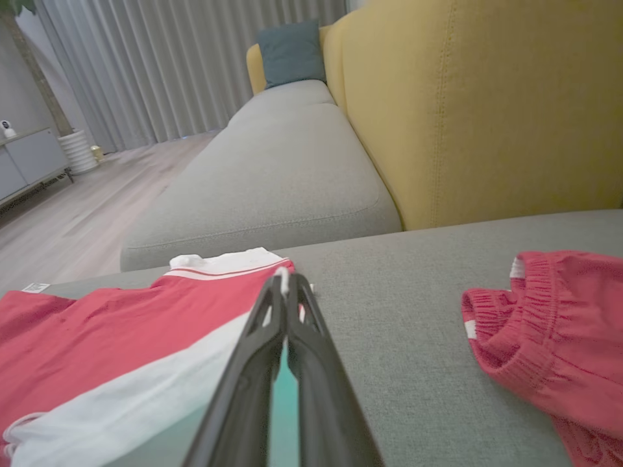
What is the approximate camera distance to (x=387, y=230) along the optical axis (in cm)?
58.2

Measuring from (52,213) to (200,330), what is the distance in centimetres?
245.7

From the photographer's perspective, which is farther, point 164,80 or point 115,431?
point 164,80

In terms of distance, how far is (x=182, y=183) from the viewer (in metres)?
0.798

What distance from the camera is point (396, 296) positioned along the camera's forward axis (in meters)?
0.292

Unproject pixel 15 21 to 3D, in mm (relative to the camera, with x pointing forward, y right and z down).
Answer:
(2448, -2428, -1769)

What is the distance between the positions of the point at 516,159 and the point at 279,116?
3.238ft

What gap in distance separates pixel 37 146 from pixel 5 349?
293.6cm

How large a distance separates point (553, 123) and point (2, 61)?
12.631 ft

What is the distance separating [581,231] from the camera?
367 millimetres

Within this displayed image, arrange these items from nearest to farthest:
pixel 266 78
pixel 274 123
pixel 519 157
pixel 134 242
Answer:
1. pixel 519 157
2. pixel 134 242
3. pixel 274 123
4. pixel 266 78

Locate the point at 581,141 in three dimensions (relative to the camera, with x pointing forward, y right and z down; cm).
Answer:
(44.4, 34.7, -11.9)

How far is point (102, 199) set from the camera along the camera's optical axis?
2.091 m

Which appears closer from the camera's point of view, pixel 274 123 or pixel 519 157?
pixel 519 157

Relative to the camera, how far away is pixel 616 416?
0.152 m

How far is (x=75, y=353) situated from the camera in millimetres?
270

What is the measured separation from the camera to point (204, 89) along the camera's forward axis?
11.060 feet
